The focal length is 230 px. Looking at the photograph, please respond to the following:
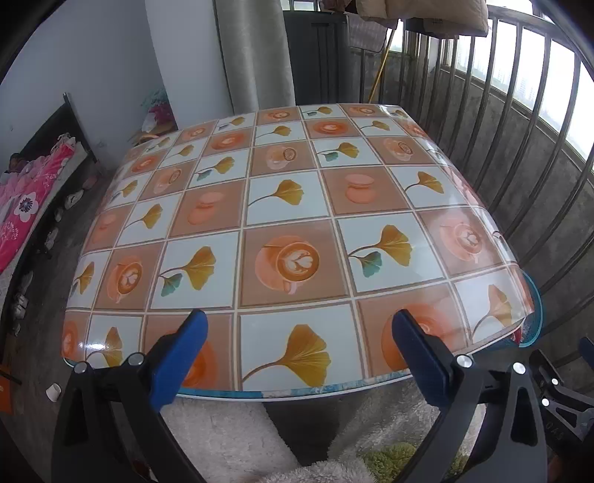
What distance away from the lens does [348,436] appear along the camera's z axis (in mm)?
172

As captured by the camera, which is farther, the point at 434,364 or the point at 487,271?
the point at 487,271

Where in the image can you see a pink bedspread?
[22, 208]

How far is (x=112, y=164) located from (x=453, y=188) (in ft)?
7.87

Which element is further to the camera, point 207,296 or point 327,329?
point 207,296

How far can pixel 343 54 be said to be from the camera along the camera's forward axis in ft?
2.32

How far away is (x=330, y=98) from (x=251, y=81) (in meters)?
0.38

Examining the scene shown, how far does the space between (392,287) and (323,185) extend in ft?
0.50

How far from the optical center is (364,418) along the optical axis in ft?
0.59

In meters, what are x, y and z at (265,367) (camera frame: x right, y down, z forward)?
(-0.024, 0.089, 0.154)

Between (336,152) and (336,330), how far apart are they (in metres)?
0.27

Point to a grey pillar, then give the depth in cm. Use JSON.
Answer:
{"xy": [256, 56], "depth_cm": 65.5}

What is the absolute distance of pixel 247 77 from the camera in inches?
27.22

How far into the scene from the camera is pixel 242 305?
0.19 m

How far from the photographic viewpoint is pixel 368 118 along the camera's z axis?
41.1 centimetres

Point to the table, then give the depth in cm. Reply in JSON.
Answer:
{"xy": [297, 208], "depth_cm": 25.5}

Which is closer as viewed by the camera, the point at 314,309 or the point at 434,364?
the point at 434,364

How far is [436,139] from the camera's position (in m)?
1.11

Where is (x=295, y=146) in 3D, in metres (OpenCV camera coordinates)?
(-0.002, -0.165, 0.343)

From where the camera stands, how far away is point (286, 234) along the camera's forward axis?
23.2 centimetres
